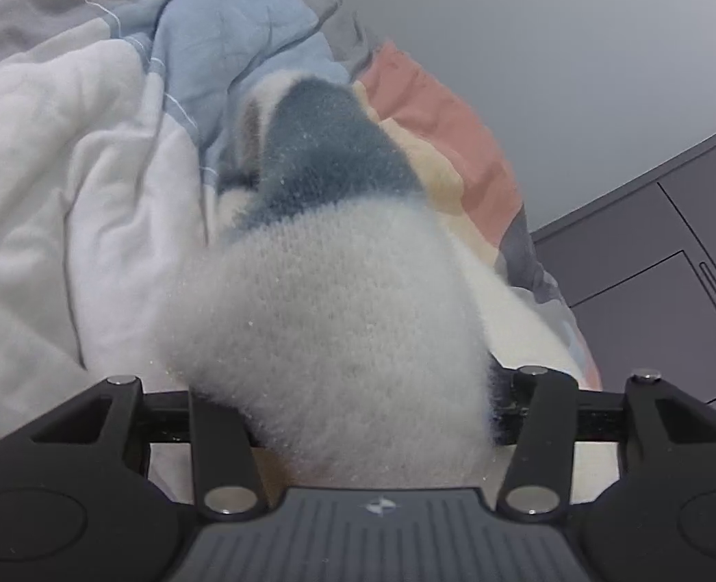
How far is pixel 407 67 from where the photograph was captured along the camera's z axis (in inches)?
17.91

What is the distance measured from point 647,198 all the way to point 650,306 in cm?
44.3

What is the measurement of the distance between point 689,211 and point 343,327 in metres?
1.538

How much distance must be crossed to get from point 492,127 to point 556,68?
0.269 meters

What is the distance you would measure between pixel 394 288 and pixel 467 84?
4.700 ft

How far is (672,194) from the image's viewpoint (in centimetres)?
136.3

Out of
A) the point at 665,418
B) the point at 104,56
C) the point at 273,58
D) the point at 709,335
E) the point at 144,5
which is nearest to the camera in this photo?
the point at 665,418

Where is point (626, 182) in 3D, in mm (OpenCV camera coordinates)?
(892, -342, 1512)

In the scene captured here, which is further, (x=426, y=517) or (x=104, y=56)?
(x=104, y=56)

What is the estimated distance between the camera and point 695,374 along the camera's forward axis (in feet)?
3.169

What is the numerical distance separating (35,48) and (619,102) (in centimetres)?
158.5

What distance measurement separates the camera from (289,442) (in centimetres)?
9.3

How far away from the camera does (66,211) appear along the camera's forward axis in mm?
119

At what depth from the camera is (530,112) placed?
140.3 cm

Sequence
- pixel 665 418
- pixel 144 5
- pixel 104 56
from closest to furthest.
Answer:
pixel 665 418 < pixel 104 56 < pixel 144 5

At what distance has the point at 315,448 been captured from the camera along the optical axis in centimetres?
9.4

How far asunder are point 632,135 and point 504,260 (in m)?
1.277

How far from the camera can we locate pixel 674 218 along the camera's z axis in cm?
129.5

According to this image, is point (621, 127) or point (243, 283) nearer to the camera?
point (243, 283)

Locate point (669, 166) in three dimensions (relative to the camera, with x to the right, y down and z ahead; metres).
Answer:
(1.024, -0.385, 1.426)

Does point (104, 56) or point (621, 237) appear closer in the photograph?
point (104, 56)

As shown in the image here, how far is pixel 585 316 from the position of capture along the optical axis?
1322 mm

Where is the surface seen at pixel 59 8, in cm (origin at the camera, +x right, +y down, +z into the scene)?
(-11.0, -9.7, 14.1)
